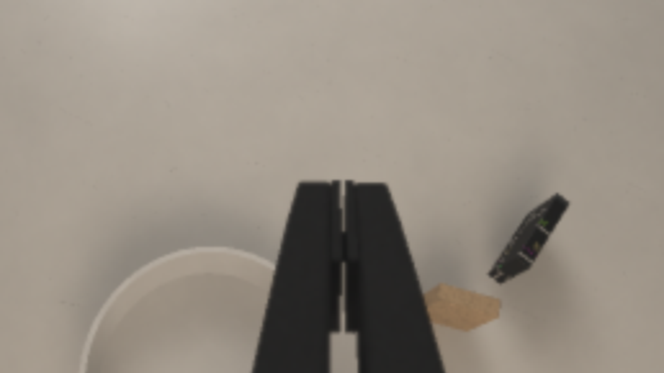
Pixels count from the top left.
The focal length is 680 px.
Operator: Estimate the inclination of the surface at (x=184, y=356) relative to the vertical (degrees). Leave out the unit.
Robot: 90
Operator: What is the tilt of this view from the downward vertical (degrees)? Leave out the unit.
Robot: 25
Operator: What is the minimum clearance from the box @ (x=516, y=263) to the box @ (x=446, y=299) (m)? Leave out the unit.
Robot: 0.035
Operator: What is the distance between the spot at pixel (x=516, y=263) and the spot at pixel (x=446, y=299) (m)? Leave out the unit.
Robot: 0.068
